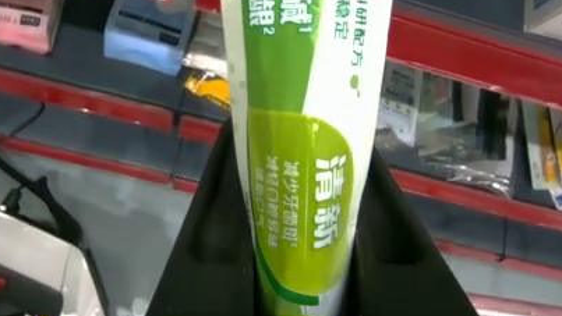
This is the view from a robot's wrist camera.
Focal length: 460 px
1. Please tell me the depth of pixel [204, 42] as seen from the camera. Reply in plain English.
The distance from the camera to pixel [204, 42] is 67.7cm.
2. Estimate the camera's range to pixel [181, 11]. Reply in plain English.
Relative to the camera, pixel [181, 11] sits at a depth of 67.9cm.
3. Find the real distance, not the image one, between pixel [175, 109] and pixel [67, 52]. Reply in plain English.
The actual distance between pixel [175, 109] and pixel [67, 52] is close to 18.4cm.
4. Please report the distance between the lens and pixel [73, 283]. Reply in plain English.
The scene depth at pixel [73, 283] is 91.1cm.
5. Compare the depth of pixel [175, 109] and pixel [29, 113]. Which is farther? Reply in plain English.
Looking at pixel [175, 109] and pixel [29, 113], the one further back is pixel [29, 113].
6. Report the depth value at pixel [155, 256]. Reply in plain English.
In this image, the depth of pixel [155, 256] is roughly 113.9cm.
